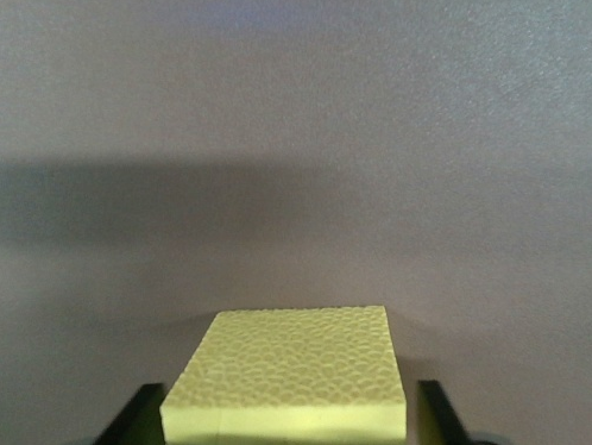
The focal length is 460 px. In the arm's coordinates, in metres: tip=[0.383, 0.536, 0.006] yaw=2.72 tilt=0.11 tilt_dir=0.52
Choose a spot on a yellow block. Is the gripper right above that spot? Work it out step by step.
Yellow block: pixel (285, 408)
Where the gripper would land: (293, 390)
Offset right in the picture ≈ 0.005 m
Offset up in the picture ≈ 0.026 m (measured in the arm's xy plane; from this camera angle, the point appears below the landing spot)
Picture right, in the arm's axes = (cos(yaw), sin(yaw)) = (cos(2.72), sin(2.72)) = (-0.912, 0.409)
Picture up, in the arm's axes = (-sin(yaw), cos(yaw)) = (-0.409, -0.912)
Move = offset right * picture right + offset up * picture up = 0.005 * (-0.912, 0.409) + 0.026 * (-0.409, -0.912) = (-0.015, -0.022) m
New position = tip + move = (0.383, 0.536) + (-0.015, -0.022) = (0.368, 0.514) m
Length of the move = sqrt((-0.015)^2 + (-0.022)^2) = 0.027 m
Lined up (within 0.02 m)? 0.027 >= 0.02, so no
